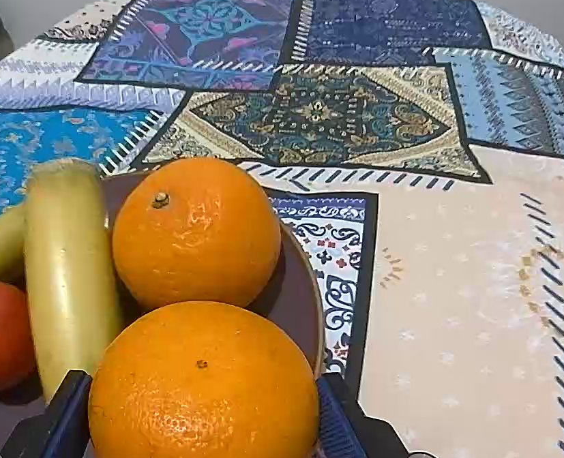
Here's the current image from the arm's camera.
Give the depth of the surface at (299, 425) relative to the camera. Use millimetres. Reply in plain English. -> The camera is 95 mm from the surface at (299, 425).
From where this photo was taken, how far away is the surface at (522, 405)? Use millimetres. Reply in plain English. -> Maybe 150 mm.
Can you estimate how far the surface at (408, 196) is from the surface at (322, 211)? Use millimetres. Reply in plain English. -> 52 mm
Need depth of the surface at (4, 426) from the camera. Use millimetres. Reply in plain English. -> Its depth is about 140 mm.
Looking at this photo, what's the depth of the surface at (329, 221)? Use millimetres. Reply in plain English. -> About 221 mm from the camera.
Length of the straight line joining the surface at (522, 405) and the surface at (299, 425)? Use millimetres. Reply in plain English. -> roughly 119 mm
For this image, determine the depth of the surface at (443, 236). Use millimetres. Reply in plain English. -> 214 mm from the camera.
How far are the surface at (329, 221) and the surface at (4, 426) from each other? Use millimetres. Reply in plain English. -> They're about 188 mm apart.
